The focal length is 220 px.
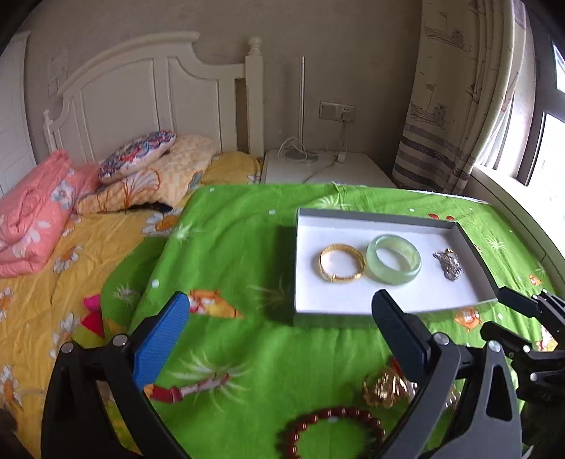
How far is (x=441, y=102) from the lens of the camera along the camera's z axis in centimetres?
57.2

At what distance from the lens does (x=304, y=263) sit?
0.271 metres

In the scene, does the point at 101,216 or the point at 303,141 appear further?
the point at 303,141

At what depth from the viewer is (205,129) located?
930 mm

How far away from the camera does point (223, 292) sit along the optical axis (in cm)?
23.7

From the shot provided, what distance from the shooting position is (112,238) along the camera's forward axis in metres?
0.541

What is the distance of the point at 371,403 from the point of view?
0.450ft

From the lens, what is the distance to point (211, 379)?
158 millimetres

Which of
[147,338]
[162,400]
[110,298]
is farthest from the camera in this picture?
[110,298]

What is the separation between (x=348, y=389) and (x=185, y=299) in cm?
16.0

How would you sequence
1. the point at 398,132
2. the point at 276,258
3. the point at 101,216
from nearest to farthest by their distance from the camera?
1. the point at 276,258
2. the point at 101,216
3. the point at 398,132

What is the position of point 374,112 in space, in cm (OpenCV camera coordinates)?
(45.4, -57.9, 92.0)

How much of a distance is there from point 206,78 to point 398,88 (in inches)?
36.04

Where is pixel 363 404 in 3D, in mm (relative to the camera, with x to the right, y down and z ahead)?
(72, 154, 140)

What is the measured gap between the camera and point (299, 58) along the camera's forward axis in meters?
0.765

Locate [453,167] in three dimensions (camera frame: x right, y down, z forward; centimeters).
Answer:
(62.5, -22.9, 60.7)

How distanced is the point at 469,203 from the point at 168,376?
0.698 meters

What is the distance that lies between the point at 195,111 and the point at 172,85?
7.25 inches

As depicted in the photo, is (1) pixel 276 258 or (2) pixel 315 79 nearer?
(1) pixel 276 258

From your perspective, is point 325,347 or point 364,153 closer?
point 325,347

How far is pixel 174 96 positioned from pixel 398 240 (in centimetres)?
106.7

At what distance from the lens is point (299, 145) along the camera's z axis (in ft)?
3.200

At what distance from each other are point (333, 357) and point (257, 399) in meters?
0.081
